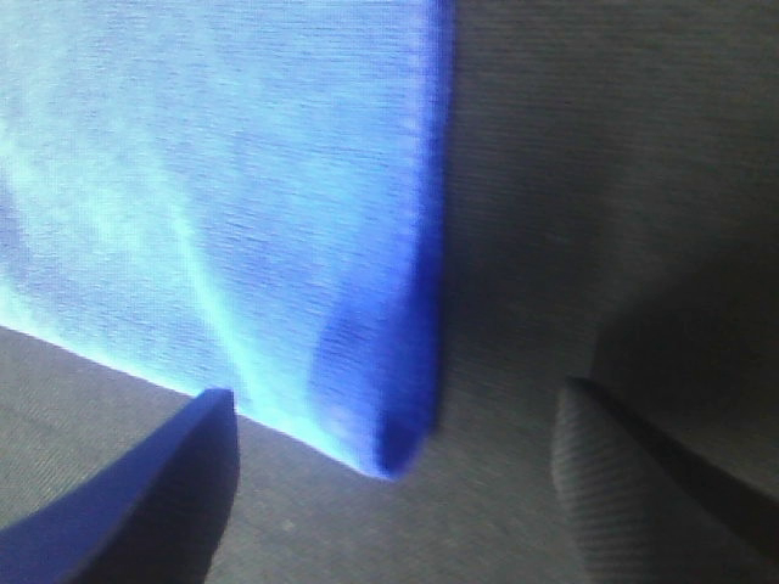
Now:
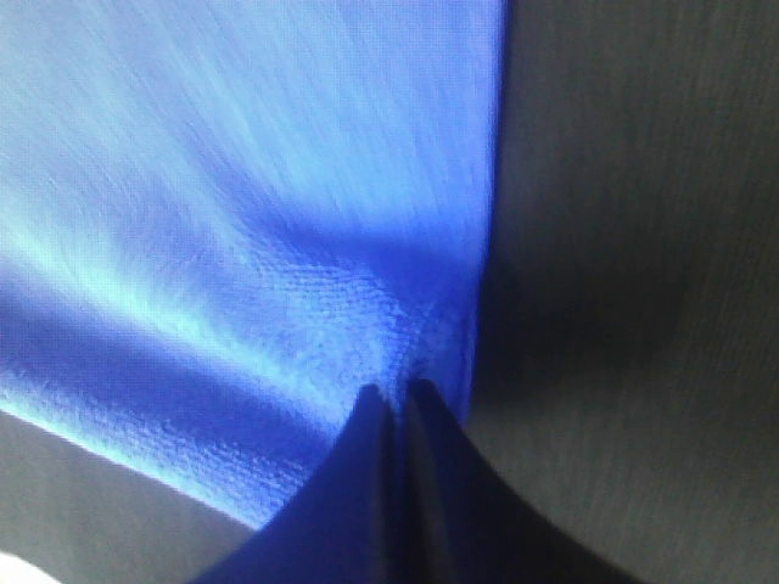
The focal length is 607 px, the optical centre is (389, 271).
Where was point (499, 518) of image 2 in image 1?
on the gripper
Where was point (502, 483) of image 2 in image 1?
on the gripper
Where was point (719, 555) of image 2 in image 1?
out of view
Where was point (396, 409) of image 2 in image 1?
on the gripper
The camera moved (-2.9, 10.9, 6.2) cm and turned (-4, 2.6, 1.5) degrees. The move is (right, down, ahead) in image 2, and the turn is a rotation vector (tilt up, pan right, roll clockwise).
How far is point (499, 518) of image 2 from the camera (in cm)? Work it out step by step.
In image 1: it moves with the camera, so can't triangulate
Depth ≈ 7.2 cm
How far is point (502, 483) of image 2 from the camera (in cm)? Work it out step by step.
In image 1: it moves with the camera, so can't triangulate
Depth ≈ 8.0 cm
